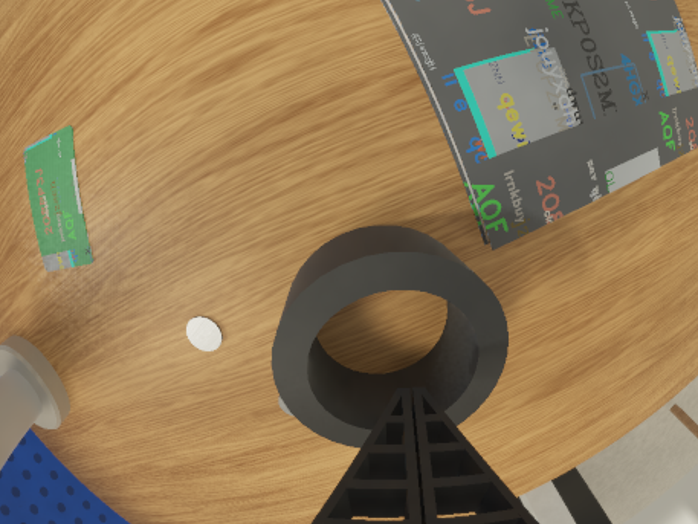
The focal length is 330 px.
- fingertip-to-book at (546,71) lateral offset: Right by 2.9 inches.
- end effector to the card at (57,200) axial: 1.8 inches.
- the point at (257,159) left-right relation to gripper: Left.
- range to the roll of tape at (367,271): 4.8 inches.
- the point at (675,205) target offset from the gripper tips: Right by 8.7 inches / up by 2.7 inches / forward by 4.0 inches.
